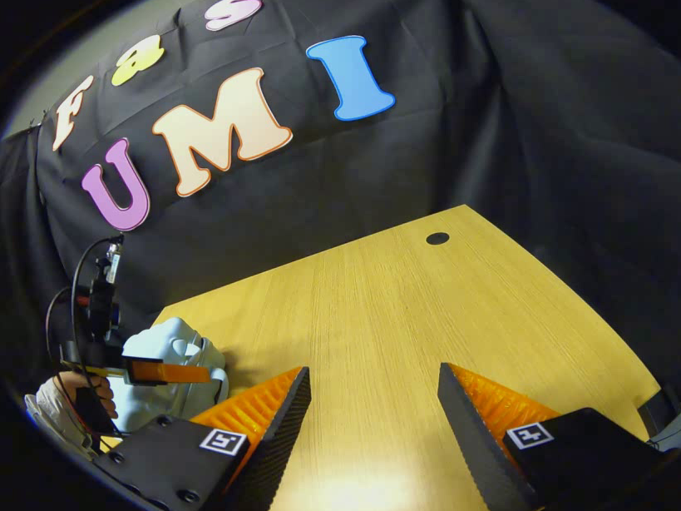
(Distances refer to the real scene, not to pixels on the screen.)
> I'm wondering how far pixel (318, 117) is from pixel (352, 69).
approx 19cm
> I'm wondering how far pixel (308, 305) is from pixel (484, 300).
approx 37cm
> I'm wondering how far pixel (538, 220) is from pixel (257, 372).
approx 93cm
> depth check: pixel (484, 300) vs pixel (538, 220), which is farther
I'd go with pixel (538, 220).
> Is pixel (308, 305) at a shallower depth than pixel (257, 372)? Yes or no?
No
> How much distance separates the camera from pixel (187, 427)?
It's about 7cm away.
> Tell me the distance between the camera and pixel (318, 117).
Its depth is about 63cm.
